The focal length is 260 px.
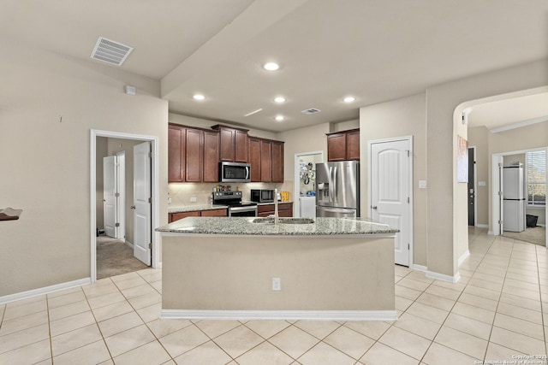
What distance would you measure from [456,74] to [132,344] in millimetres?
4366

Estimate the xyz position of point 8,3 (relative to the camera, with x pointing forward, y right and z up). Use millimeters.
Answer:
(2264, -2317, 1565)

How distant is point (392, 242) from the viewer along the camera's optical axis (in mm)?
2498

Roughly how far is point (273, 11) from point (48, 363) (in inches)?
125

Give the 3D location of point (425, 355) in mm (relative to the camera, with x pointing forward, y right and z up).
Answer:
(1956, 1148, -1307)

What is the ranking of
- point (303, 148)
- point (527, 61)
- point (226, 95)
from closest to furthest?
point (527, 61) < point (226, 95) < point (303, 148)

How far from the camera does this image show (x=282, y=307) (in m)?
2.48

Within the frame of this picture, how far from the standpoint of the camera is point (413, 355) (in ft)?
6.41

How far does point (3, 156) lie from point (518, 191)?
992 centimetres

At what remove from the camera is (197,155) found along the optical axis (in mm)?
4844

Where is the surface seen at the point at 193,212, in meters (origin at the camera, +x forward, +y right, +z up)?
(4.46, -1.39, -0.52)

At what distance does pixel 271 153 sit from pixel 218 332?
447 cm

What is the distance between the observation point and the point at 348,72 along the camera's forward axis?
122 inches

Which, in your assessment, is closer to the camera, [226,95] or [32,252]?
[32,252]

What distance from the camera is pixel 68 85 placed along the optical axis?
3164 mm

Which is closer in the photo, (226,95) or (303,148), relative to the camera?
(226,95)

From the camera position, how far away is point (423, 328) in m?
2.31

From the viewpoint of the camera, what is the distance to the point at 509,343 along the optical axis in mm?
2098

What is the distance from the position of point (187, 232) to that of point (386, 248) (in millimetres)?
1913

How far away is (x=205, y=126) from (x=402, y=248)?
4274 mm

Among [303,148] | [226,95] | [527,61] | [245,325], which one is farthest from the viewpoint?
[303,148]

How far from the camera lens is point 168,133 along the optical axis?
432 centimetres

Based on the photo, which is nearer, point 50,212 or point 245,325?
point 245,325
